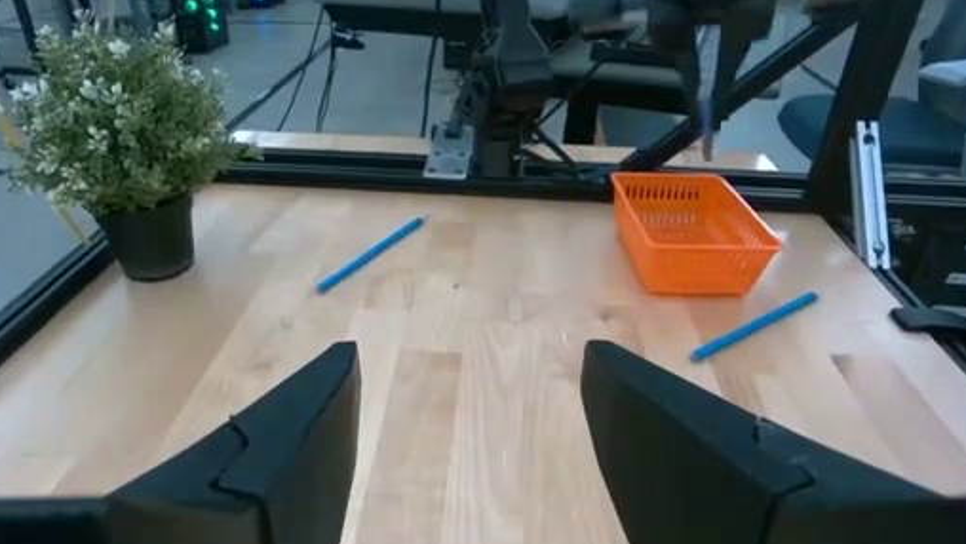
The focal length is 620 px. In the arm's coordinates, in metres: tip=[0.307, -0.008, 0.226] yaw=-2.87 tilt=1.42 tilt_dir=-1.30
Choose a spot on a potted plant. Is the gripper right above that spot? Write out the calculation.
Potted plant: at (118, 111)
Going straight down, the gripper lands: below the picture
Gap right in the picture: about -0.228 m
Gap up in the picture: about 0.353 m
Picture right, in the arm's axes = (cos(yaw), sin(yaw)) = (cos(-2.87), sin(-2.87)) = (-0.963, -0.268)
Picture up, in the arm's axes = (-sin(yaw), cos(yaw)) = (0.268, -0.963)
Move = gap right * picture right + gap up * picture up = -0.228 * (-0.963, -0.268) + 0.353 * (0.268, -0.963) = (0.314, -0.279) m
Goal = tip + move = (0.307, -0.008) + (0.314, -0.279) = (0.621, -0.287) m
Length of the move = sqrt(0.314^2 + (-0.279)^2) = 0.420 m
Lined up (within 0.02 m)? 0.420 >= 0.02, so no
